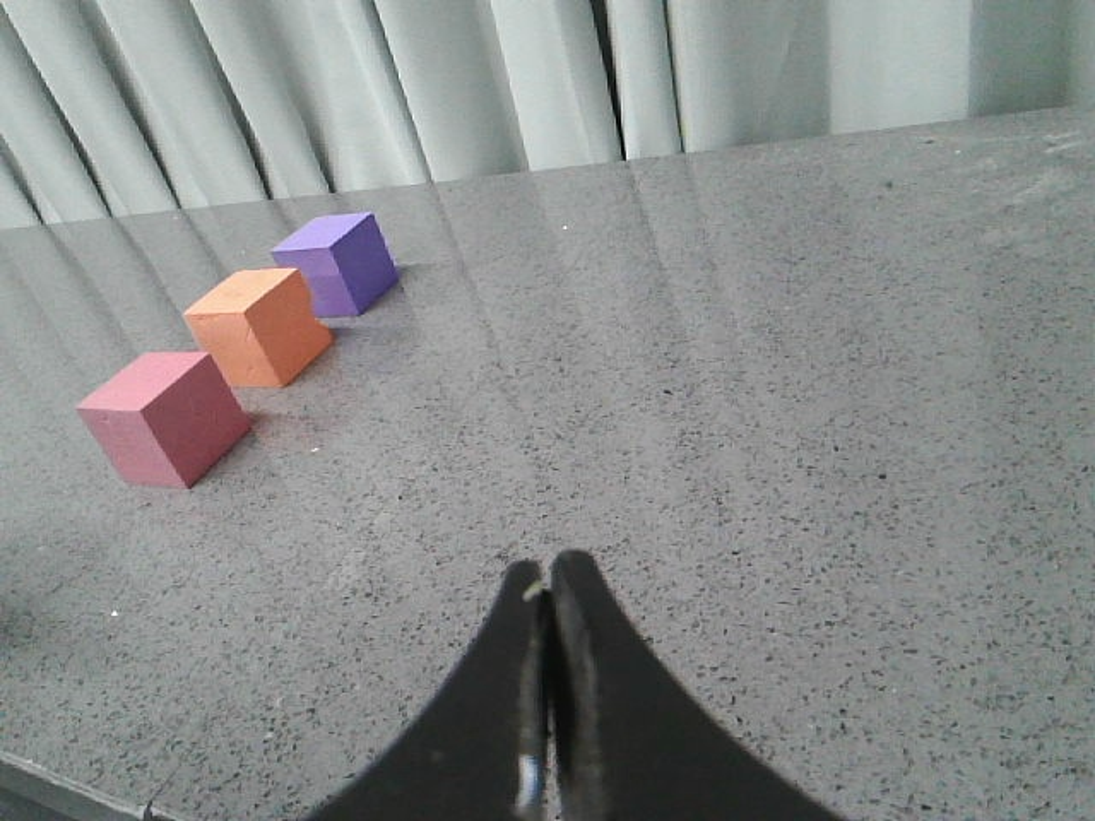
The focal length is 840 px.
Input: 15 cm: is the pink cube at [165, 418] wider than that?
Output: No
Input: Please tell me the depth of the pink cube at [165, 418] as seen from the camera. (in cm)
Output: Roughly 48.1 cm
